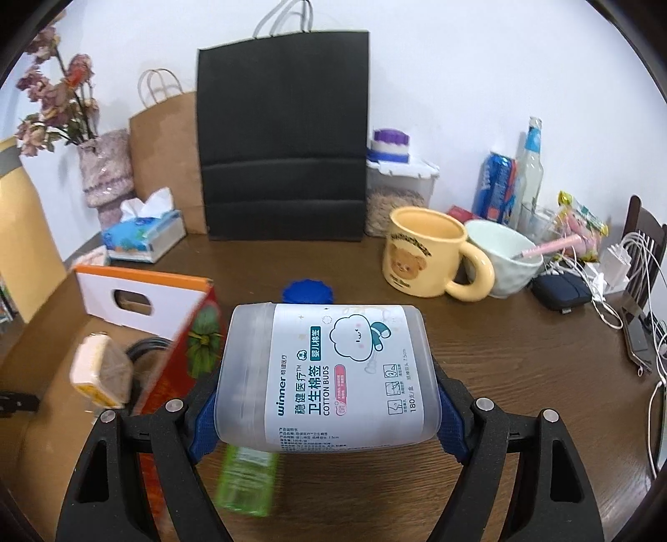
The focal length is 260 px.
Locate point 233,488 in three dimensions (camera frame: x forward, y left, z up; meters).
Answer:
(0.101, 0.053, -0.114)

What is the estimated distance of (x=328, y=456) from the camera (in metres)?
0.145

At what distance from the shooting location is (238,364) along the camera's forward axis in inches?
3.40

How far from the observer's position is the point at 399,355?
0.296 feet

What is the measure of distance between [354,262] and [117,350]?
0.290m

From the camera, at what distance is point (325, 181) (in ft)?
1.111

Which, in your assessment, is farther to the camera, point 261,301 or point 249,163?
point 249,163

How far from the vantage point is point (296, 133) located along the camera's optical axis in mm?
301

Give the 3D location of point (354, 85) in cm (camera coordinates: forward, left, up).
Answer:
(25.9, -3.3, 25.6)

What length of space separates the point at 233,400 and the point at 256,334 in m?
0.027

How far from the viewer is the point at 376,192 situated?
0.357 metres

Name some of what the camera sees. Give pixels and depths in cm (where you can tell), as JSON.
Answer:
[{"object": "blue lid", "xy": [309, 292], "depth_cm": 26.0}, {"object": "pale bowl", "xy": [505, 258]}, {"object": "green spray bottle", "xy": [247, 478], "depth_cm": 10.7}, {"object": "black bag", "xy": [284, 136], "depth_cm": 30.4}, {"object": "yellow bear mug", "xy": [428, 253], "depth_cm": 24.9}]

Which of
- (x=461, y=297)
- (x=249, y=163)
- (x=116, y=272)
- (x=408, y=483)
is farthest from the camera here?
(x=249, y=163)

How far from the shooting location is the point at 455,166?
0.412 meters

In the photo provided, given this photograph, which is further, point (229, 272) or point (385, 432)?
point (229, 272)

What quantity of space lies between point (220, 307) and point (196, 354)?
10.8 cm

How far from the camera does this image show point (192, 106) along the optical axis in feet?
1.004

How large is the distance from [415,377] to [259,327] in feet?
0.203
